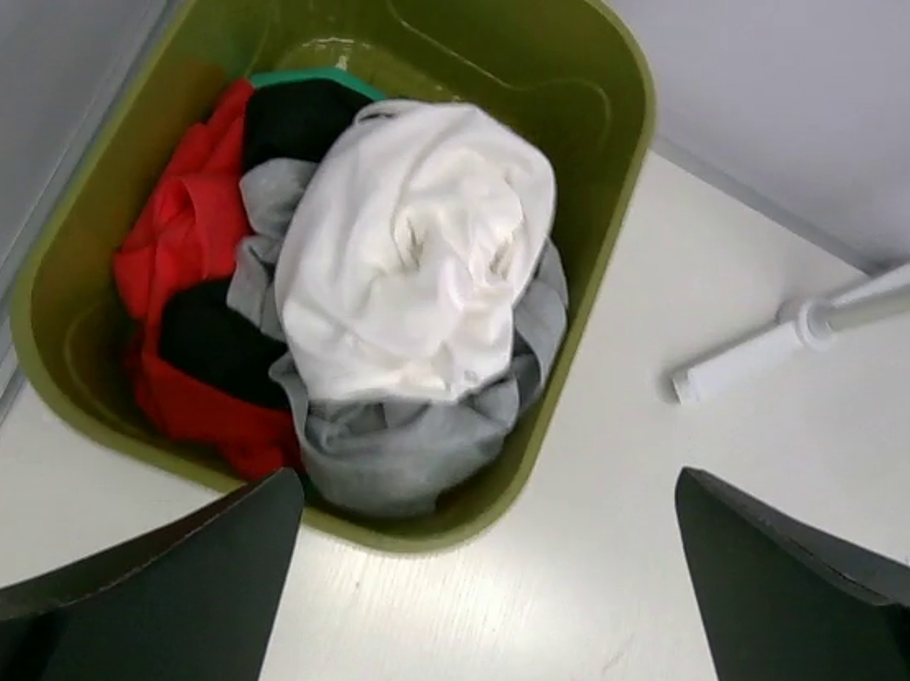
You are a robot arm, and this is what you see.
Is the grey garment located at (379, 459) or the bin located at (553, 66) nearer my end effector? the grey garment
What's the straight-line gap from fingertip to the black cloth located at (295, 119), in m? 0.293 meters
